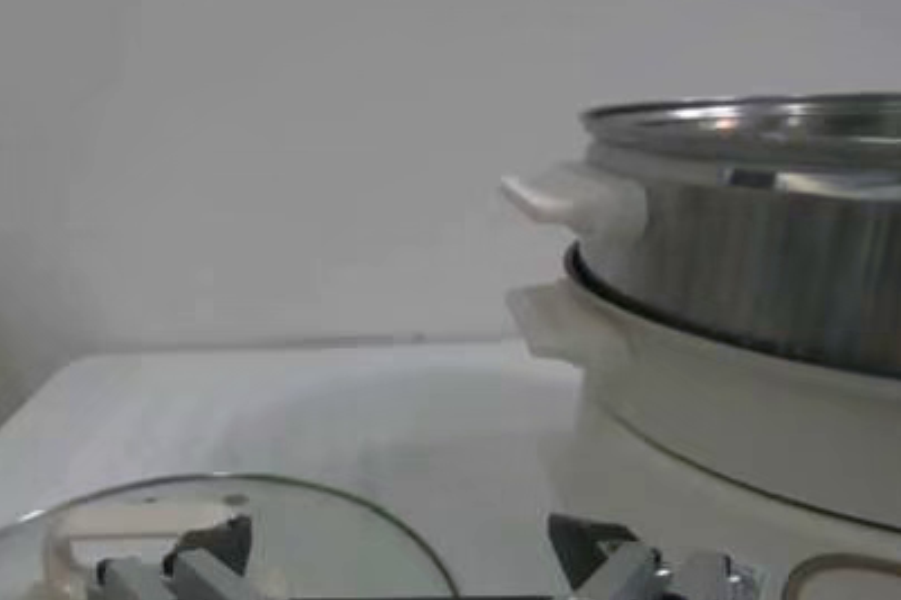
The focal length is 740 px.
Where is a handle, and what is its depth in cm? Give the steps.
Position in the image: (569, 329)
Edge pixels: (546, 355), (587, 304)
Size in the image = √((587 - 546)² + (355 - 304)²) = 65 px
Real size ≈ 3.0 cm
Distance from the camera = focal length · real size / size in the image = 740 · 3.0 / 65 = 34.2 cm
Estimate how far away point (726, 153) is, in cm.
24.9
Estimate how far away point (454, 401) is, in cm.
58.0
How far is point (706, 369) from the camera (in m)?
0.28
